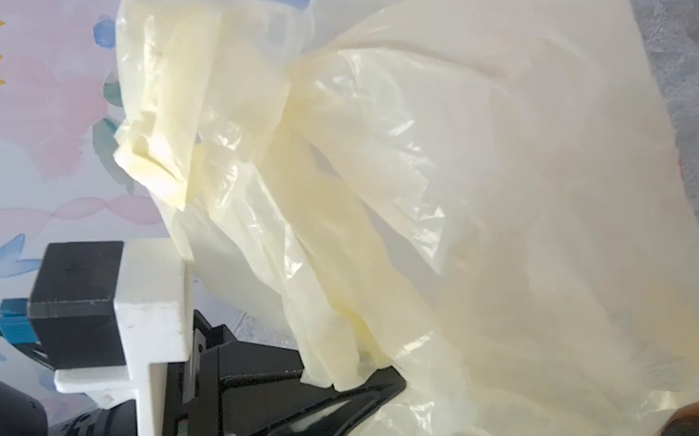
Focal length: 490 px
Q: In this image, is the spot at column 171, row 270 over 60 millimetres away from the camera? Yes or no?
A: Yes.
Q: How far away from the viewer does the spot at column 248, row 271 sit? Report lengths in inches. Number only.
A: 6
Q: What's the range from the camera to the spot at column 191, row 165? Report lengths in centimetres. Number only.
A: 14
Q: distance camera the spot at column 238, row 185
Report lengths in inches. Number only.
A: 5
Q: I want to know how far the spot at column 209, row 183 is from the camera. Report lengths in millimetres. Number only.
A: 139
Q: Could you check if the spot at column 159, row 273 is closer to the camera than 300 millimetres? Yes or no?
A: Yes.
